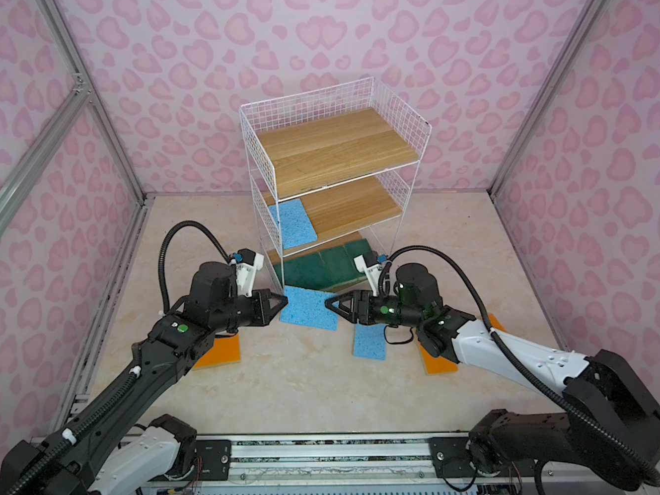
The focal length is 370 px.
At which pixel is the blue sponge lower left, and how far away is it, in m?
(296, 227), 0.804 m
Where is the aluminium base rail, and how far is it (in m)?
(406, 459), 0.763 m
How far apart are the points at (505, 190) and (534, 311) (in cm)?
42.9
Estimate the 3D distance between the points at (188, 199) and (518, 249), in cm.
105.3
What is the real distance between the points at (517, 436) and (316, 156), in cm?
57.6
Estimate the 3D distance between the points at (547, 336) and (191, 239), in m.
0.99
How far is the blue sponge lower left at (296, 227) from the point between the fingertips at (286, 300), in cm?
15.6
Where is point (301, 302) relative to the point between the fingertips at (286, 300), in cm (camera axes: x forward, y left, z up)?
0.2, -3.1, -0.5
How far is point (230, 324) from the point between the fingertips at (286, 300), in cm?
15.2
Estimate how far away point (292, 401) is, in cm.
82.5
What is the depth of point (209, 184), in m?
1.25
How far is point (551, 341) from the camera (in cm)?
91.9
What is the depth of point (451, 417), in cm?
80.7
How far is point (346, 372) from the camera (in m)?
0.87
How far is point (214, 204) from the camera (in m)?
1.21
